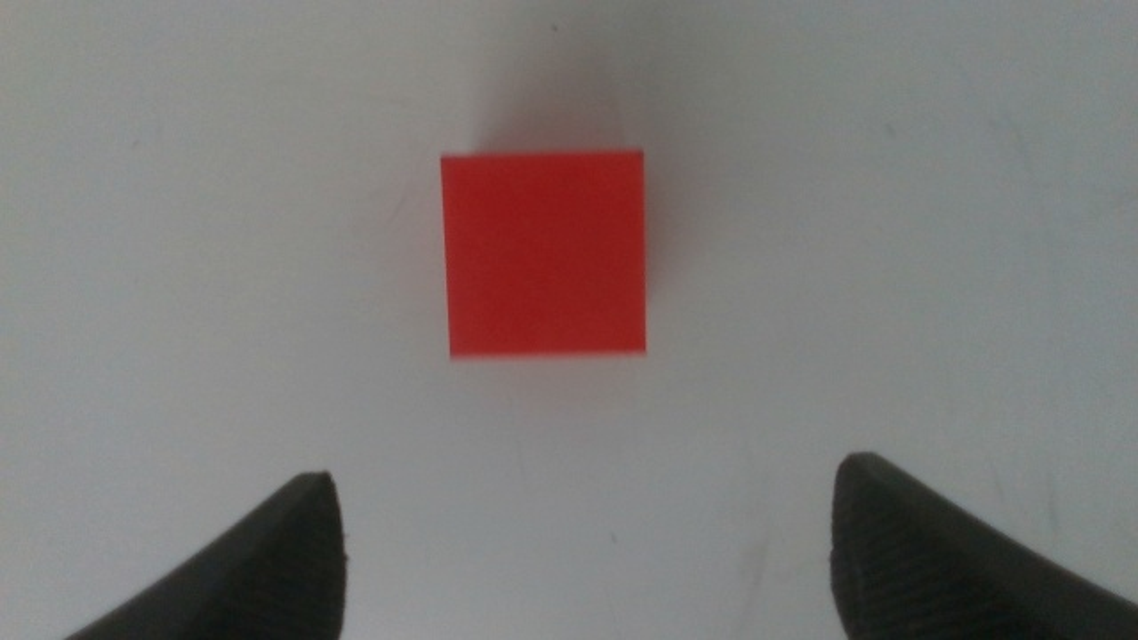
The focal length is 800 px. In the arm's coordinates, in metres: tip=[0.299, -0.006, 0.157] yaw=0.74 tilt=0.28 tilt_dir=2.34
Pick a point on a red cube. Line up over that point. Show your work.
Red cube: pixel (546, 253)
Where the gripper would land: (592, 372)
Gap right in the picture ≈ -0.010 m
Gap up in the picture ≈ 0.038 m
Picture right, in the arm's axes = (cos(yaw), sin(yaw)) = (cos(0.74), sin(0.74)) = (0.738, 0.674)
Picture up, in the arm's axes = (-sin(yaw), cos(yaw)) = (-0.674, 0.738)
Move = gap right × picture right + gap up × picture up = -0.010 × (0.738, 0.674) + 0.038 × (-0.674, 0.738) = (-0.033, 0.021) m
Goal = tip + move = (0.299, -0.006) + (-0.033, 0.021) = (0.266, 0.015) m
Length of the move = √((-0.033)² + 0.021²) = 0.039 m
Lined up already (within 0.02 m)? 0.039 ≥ 0.02, so no
